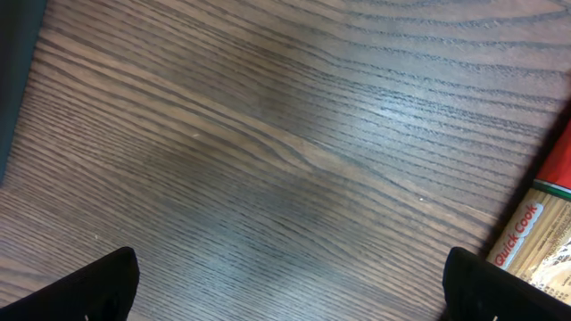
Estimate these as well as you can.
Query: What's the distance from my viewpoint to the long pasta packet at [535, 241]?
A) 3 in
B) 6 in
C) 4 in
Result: B
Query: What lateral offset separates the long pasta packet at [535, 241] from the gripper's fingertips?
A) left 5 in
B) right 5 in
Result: B
